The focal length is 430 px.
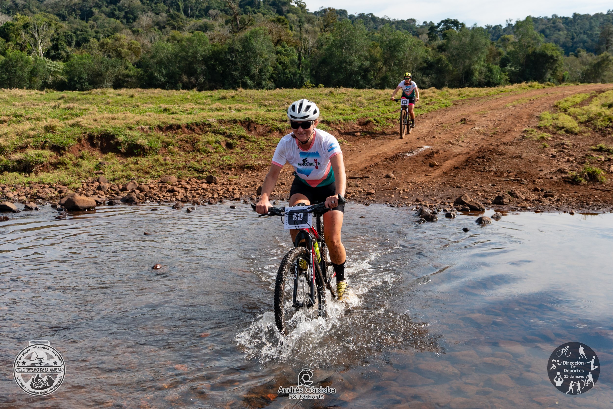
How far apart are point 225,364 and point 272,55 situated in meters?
62.7

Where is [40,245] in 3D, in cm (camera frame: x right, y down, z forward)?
(-464, 72, 751)

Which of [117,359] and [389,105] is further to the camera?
[389,105]

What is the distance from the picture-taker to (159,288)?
586 centimetres

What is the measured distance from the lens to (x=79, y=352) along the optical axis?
4230 millimetres

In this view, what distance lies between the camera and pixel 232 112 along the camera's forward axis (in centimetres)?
1861

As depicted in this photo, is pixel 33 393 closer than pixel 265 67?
Yes

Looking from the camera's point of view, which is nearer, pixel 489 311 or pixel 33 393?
pixel 33 393

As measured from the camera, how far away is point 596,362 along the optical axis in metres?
3.91

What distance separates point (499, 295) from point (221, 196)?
767 centimetres

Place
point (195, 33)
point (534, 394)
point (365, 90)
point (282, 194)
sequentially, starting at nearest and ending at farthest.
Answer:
1. point (534, 394)
2. point (282, 194)
3. point (365, 90)
4. point (195, 33)

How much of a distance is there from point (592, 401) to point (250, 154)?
12.1 metres

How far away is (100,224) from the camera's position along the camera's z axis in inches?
352

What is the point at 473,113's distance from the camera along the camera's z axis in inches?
779

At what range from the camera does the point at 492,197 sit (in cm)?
1023

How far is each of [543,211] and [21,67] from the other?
58.9 m

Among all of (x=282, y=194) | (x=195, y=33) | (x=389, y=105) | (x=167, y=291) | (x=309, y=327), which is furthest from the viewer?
(x=195, y=33)

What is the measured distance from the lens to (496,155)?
43.2ft

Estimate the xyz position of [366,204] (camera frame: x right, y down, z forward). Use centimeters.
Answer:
(146, -1, 1045)

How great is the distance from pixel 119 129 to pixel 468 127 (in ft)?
42.6

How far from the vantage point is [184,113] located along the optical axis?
59.7 feet

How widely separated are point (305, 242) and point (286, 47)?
68516 mm

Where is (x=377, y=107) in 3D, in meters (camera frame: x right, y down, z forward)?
(3.58, -4.83, 21.52)
